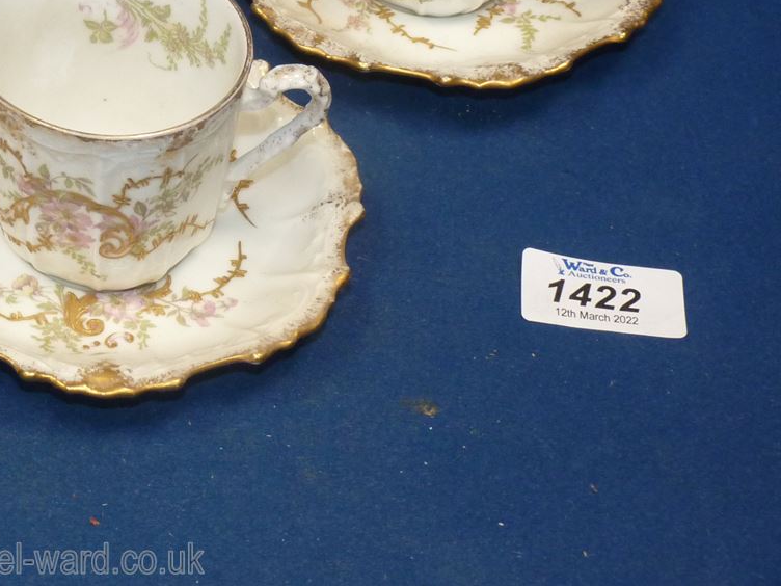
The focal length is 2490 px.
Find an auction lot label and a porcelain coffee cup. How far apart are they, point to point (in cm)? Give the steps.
Auction lot label: at (600, 294), depth ≈ 57.6 cm
Porcelain coffee cup: at (118, 112), depth ≈ 59.0 cm
Difference across the image ≈ 11.8 cm
Depth difference = 59.0 - 57.6 = 1.4 cm
Straight-line distance = √(difference across the image² + depth difference²) = √(11.8² + 1.4²) = 11.9 cm
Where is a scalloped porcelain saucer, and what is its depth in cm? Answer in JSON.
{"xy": [80, 324], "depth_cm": 55.7}
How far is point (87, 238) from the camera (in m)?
0.549
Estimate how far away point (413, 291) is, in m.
0.579
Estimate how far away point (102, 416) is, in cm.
55.4
